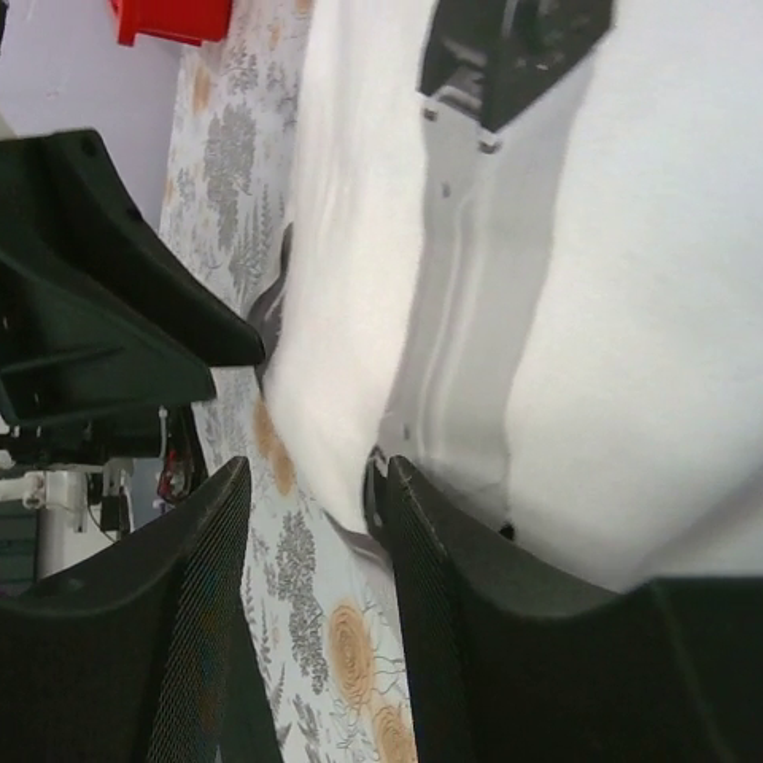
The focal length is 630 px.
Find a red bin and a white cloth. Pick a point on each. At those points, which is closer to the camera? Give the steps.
Red bin: at (193, 23), depth ≈ 44.9 cm
White cloth: at (670, 401), depth ≈ 9.8 cm
Compare the depths: 9.8 < 44.9
Closer to the camera: white cloth
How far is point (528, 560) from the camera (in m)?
0.085
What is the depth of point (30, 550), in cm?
268.1
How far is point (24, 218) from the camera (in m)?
0.224
